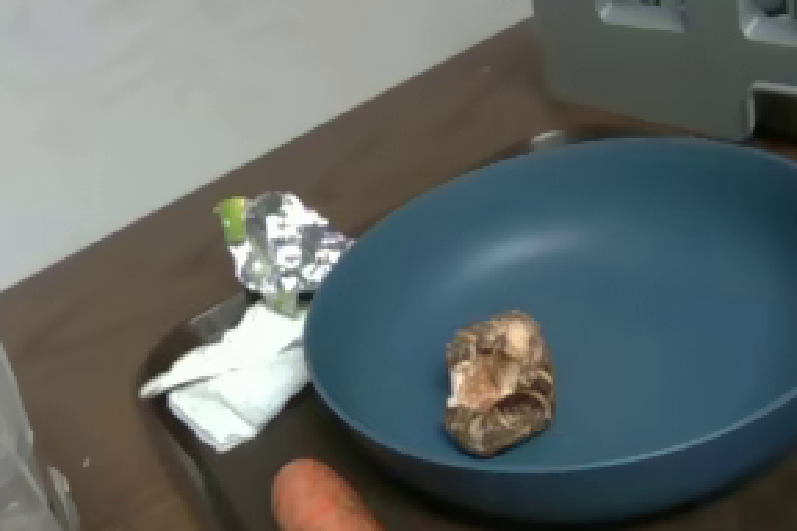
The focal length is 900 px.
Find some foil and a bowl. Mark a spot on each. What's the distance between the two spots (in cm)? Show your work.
Foil: at (283, 241), depth ~ 46.6 cm
Bowl: at (676, 250), depth ~ 38.0 cm
Difference across the image ~ 16.6 cm
Depth difference = 46.6 - 38.0 = 8.6 cm
Distance = sqrt(difference across the image**2 + depth difference**2) = sqrt(16.6**2 + 8.6**2) = 18.7 cm
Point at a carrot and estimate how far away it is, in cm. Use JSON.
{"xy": [327, 524], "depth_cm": 29.5}
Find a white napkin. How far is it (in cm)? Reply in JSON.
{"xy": [233, 380], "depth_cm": 40.5}
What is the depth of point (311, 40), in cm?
65.2
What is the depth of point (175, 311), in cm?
51.3
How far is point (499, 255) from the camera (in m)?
0.412
